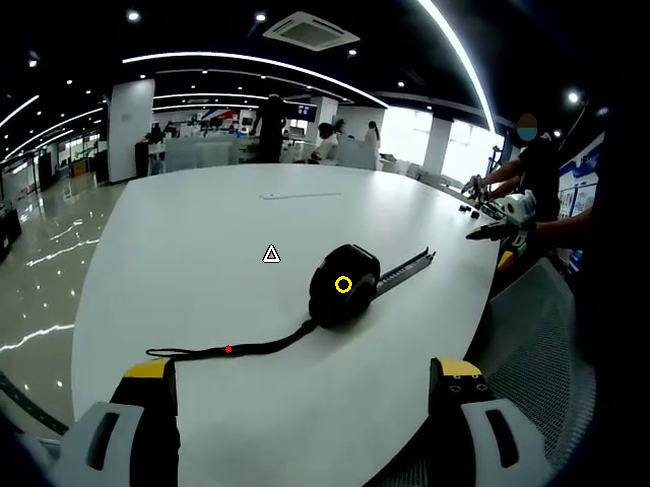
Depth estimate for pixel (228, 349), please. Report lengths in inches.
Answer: 7.3 inches
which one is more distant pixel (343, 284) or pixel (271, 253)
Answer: pixel (271, 253)
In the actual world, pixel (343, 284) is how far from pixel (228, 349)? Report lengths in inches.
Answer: 5.2 inches
